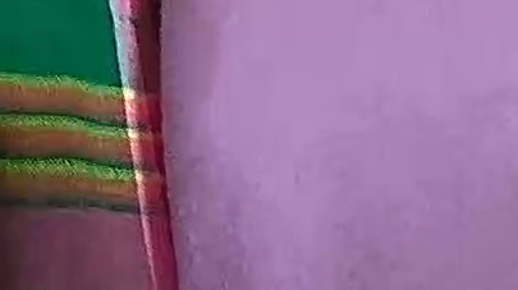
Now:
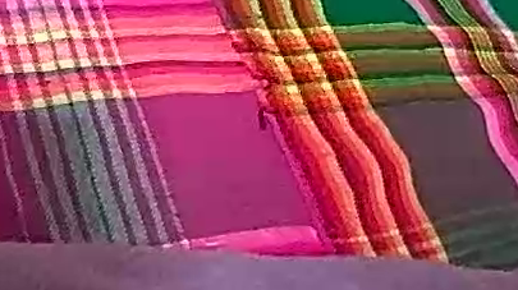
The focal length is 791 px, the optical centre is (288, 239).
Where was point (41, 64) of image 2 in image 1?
out of view
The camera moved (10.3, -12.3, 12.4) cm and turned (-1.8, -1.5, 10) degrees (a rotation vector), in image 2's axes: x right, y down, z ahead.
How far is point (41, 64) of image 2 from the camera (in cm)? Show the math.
Same point in image 1: out of view, so can't triangulate
Depth by eye ≈ 16.9 cm
